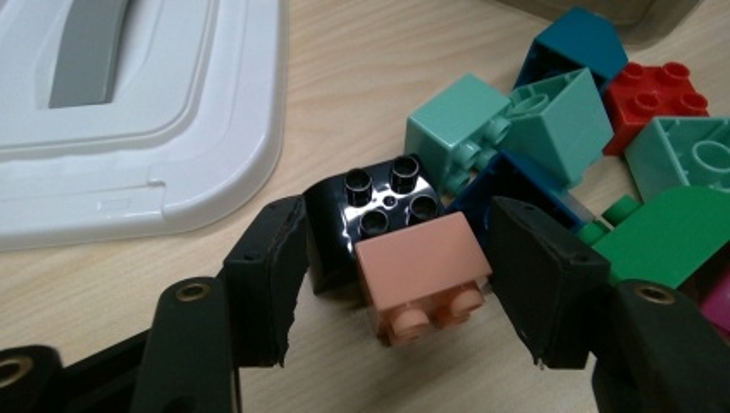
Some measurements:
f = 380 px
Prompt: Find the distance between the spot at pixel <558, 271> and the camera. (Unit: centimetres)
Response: about 6.7 centimetres

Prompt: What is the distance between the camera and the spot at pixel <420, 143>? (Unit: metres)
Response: about 0.126 metres

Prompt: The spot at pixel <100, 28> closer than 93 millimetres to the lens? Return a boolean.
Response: false

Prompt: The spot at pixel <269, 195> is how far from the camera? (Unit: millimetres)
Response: about 146 millimetres

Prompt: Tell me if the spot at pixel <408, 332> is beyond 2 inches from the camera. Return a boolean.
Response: true

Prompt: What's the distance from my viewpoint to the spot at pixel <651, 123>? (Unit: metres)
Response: about 0.132 metres

